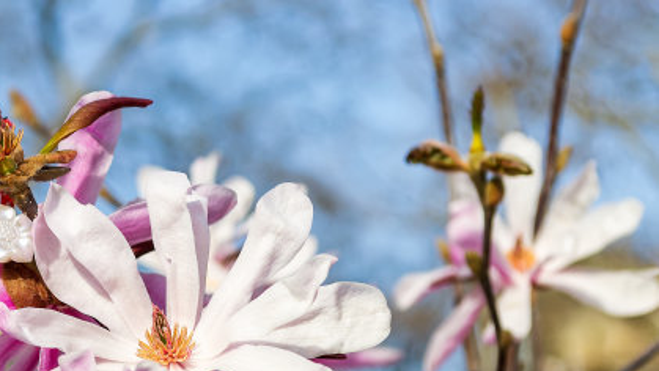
What does the magnolia petal at pixel (326,323) measure across? Give it in cm. Number only. 1.4
How far does the camera sit from the pink magnolia flower at pixel (181,340)? Give it in cm. Number only. 35.5
Depth reading at the magnolia petal at pixel (326,323)? Give it in cm. Number only. 34.3
How far does the pink petal underside at pixel (178,242) lie from the point of view of this shot? Give it in cm. Number only. 35.3
